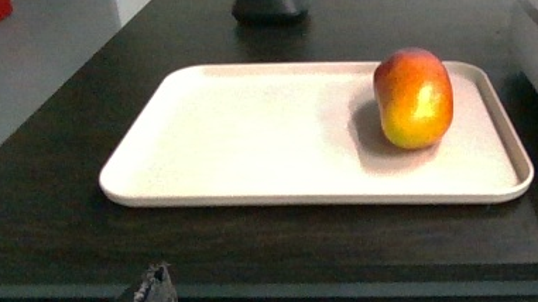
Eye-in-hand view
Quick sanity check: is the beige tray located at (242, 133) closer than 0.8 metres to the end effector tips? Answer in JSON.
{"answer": true}
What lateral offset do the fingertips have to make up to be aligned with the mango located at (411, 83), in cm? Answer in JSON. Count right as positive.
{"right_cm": 4.0}
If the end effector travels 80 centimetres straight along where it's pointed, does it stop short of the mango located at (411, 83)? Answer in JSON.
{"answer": false}
